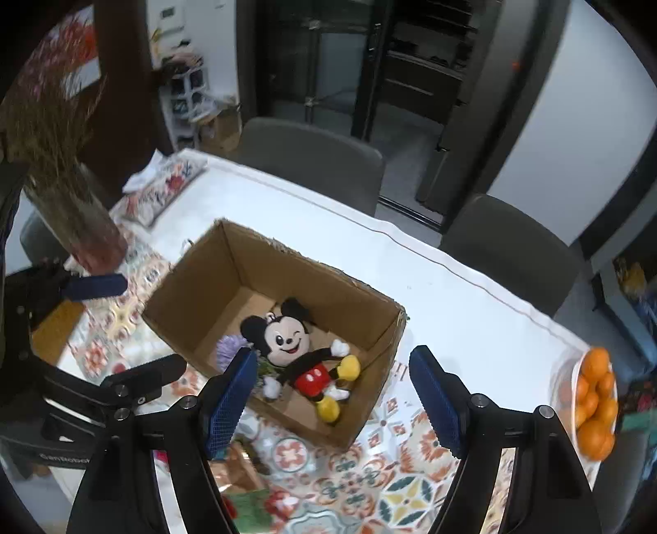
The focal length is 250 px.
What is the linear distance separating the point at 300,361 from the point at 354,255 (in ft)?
0.73

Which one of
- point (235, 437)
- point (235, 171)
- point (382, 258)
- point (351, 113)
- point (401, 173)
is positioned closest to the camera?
point (235, 437)

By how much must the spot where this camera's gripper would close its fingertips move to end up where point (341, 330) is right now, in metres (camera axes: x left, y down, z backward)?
(-0.010, 0.025, -0.202)

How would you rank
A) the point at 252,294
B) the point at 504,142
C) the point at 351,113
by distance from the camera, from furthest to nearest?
the point at 351,113
the point at 504,142
the point at 252,294

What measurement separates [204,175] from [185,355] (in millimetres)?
504

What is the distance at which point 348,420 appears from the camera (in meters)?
0.22

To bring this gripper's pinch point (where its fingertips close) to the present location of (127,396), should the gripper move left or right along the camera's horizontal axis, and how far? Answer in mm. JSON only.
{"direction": "left", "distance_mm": 94}

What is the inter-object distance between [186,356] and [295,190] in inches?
16.54

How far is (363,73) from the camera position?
0.93 meters

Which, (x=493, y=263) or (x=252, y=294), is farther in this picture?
(x=493, y=263)

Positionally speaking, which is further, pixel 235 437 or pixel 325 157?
pixel 325 157

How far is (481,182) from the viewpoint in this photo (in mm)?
1010

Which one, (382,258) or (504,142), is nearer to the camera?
(382,258)

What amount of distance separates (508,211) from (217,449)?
0.57 m

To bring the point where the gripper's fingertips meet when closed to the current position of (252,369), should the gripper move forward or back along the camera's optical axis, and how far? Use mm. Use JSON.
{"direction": "back", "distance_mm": 20}

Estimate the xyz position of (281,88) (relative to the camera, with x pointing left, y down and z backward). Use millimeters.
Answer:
(314, -1203, -1201)

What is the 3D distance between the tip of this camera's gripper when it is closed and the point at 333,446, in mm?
99

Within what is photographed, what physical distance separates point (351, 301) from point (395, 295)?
0.17 metres

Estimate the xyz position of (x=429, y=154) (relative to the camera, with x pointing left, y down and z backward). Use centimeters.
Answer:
(-90.7, -120.5, -202.9)

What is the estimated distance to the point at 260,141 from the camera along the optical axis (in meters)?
0.51

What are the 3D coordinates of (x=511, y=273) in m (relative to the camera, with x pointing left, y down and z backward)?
(-0.394, -0.021, -0.457)

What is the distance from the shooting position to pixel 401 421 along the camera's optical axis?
0.31 m

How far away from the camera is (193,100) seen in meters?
1.16

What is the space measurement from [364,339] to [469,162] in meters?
1.34

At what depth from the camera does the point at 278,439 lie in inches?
11.21

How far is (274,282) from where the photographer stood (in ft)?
1.05

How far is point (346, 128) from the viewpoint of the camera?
1292 millimetres
